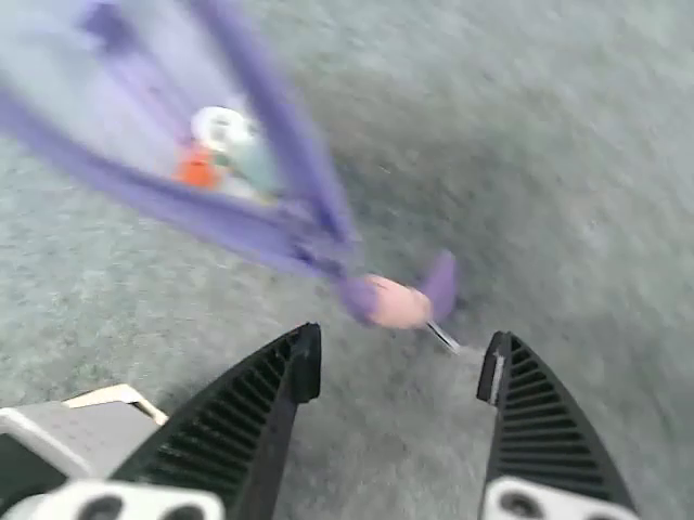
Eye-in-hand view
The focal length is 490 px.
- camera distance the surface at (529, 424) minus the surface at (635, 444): -159mm
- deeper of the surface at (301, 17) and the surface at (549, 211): The surface at (301, 17)
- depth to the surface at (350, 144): 300mm
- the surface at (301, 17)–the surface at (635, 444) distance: 314mm
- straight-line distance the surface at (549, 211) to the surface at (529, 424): 208mm
